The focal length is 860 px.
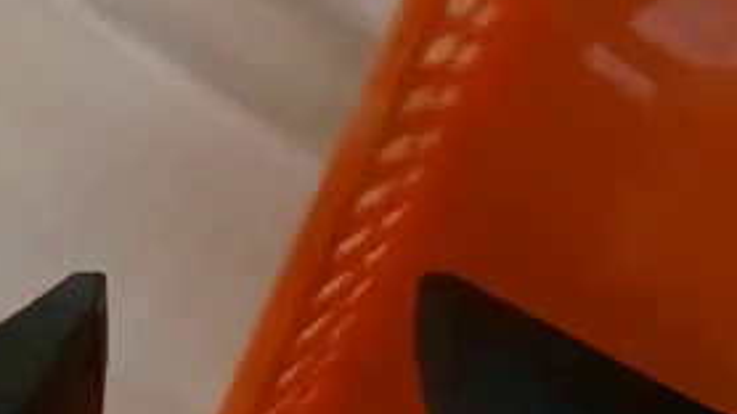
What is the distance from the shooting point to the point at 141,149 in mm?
168

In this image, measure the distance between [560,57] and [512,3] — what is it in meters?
0.012

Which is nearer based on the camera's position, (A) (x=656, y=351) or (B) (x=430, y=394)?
(B) (x=430, y=394)

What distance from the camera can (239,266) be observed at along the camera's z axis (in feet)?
0.557

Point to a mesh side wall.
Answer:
[364,293]

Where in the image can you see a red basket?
(722, 134)

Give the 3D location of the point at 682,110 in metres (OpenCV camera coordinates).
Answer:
(0.051, -0.016, 0.154)

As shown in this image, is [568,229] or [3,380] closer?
[3,380]

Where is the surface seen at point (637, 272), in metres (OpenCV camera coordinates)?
(0.045, 0.011, 0.160)

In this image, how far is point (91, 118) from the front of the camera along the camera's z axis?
0.168 meters

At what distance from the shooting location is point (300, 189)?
166mm

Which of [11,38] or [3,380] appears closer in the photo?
[3,380]

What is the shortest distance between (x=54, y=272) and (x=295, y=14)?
2.92 inches

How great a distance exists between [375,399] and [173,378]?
4.2 cm

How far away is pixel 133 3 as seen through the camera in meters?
0.163

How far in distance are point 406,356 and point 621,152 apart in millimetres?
53

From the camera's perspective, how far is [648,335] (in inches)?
6.35

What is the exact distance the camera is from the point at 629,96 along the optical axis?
0.154 metres

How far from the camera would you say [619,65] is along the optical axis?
0.153 metres
